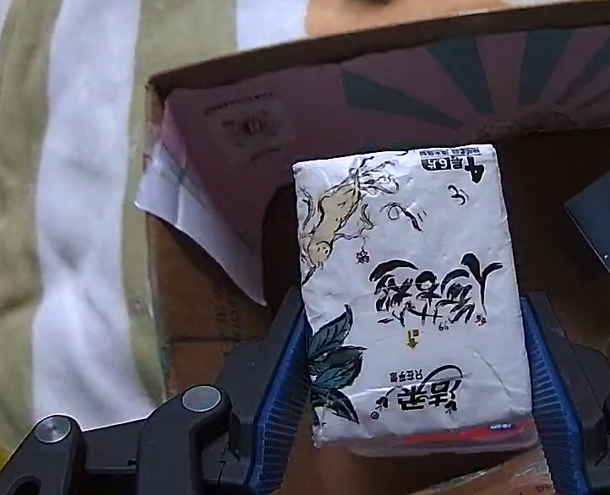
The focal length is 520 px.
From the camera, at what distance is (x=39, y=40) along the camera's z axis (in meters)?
0.29

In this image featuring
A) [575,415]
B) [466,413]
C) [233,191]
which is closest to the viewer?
[575,415]

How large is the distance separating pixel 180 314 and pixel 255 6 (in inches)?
8.30

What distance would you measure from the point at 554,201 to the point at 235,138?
144 mm

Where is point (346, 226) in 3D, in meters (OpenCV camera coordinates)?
(0.009, -0.005, 0.113)

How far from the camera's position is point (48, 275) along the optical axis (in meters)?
0.26

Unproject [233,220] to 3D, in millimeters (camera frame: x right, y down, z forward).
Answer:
(-30, -11, 214)

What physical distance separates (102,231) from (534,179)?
8.49 inches

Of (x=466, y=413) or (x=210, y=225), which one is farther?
(x=210, y=225)

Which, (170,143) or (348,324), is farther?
(170,143)

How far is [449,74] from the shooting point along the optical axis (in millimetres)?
175

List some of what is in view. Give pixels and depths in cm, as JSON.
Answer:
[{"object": "white tissue pack", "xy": [409, 296], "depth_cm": 10.8}, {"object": "open cardboard box", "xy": [587, 60], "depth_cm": 16.9}]

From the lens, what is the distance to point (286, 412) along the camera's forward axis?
9.6cm

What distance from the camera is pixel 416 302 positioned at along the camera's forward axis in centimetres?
10.8

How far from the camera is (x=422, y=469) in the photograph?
0.689 ft

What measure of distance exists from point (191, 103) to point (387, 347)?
0.360ft

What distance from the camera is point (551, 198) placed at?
0.714ft

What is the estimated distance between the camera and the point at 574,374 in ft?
0.27
